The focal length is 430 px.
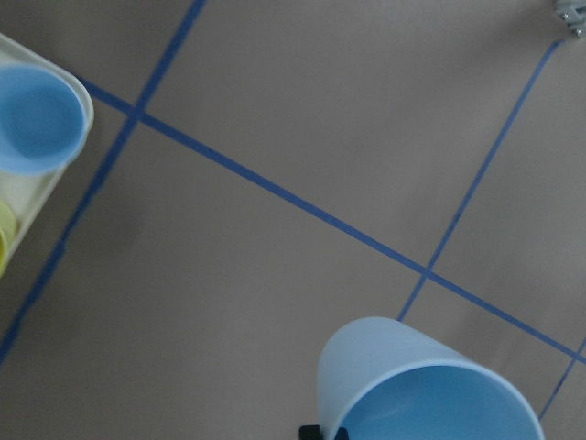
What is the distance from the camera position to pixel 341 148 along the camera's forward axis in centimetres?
47.1

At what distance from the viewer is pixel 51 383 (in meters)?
0.413

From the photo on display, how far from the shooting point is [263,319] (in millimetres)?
483

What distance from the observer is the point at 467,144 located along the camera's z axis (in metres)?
0.534

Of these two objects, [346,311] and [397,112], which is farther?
[346,311]

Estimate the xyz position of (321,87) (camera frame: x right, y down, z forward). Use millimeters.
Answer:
(30, -141, 446)

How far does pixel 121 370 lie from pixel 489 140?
510 millimetres

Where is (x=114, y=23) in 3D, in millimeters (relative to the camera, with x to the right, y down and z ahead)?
(-153, -170, 364)

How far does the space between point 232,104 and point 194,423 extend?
13.89 inches

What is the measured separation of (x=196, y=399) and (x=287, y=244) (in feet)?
0.658

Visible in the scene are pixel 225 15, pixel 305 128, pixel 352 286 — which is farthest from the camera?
pixel 352 286

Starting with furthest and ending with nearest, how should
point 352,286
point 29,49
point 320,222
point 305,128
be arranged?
point 352,286 > point 320,222 > point 305,128 > point 29,49

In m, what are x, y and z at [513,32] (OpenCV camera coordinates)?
(0.270, -0.233, 0.521)

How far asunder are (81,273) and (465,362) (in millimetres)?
349

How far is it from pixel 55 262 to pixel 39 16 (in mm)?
209

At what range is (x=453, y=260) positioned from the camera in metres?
0.570

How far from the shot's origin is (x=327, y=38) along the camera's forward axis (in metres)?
0.436

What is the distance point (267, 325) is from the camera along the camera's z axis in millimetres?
487

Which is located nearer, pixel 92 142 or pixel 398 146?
pixel 92 142

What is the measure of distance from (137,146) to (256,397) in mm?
315

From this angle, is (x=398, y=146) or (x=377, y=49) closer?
(x=377, y=49)

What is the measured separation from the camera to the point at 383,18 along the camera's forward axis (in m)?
0.454

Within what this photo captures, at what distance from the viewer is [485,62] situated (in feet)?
1.693
